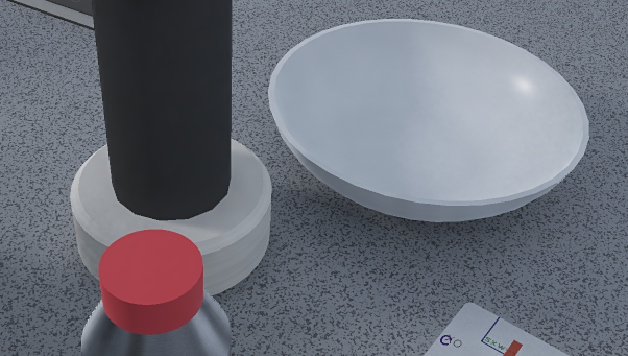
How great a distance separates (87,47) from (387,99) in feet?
0.630

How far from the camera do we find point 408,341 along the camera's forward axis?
0.356 m

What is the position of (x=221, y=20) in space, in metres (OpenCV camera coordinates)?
(-0.034, -0.059, 0.306)

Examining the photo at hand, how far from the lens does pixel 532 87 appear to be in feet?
1.513

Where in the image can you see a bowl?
(427, 118)

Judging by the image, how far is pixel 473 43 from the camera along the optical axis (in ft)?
1.579

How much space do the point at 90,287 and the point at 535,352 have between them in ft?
0.643

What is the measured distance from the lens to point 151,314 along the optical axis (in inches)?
9.06

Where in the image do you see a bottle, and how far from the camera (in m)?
(157, 333), 0.236 m

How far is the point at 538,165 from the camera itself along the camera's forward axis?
0.429 m

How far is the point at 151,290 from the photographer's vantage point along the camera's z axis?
9.11 inches

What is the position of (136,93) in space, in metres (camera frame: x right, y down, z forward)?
(-0.067, -0.032, 0.311)

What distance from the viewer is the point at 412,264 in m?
0.392

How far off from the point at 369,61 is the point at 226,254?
0.592 ft

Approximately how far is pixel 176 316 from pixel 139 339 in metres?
0.014

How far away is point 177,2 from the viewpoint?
0.286 meters
